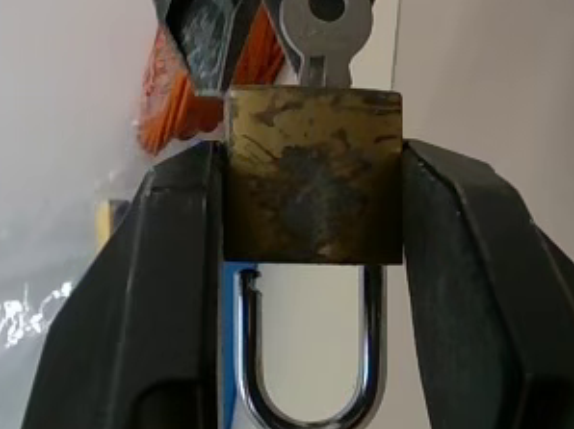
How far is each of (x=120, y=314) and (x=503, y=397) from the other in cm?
3.3

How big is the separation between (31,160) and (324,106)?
612 mm

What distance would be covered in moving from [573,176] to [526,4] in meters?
0.079

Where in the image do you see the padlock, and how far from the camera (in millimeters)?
(311, 174), 99 millimeters

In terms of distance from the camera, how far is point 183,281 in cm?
6.8

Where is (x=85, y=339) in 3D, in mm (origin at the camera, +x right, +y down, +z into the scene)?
(-17, 11, 66)

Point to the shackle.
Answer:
[311, 362]

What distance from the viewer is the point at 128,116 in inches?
27.61

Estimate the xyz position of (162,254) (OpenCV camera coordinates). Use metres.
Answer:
(-0.012, 0.004, 0.071)

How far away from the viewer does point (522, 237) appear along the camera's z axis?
0.243ft

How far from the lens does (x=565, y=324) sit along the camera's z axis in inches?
2.64

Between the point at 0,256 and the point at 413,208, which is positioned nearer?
the point at 413,208

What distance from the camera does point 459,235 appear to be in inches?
2.96

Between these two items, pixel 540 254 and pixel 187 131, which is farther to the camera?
pixel 187 131

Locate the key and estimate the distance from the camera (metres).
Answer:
[322,31], 0.106 metres

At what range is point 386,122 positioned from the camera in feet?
0.327

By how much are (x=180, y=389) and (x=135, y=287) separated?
0.011m

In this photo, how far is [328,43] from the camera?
0.106 meters

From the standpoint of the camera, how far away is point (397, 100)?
100 millimetres

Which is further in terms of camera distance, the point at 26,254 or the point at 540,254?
the point at 26,254
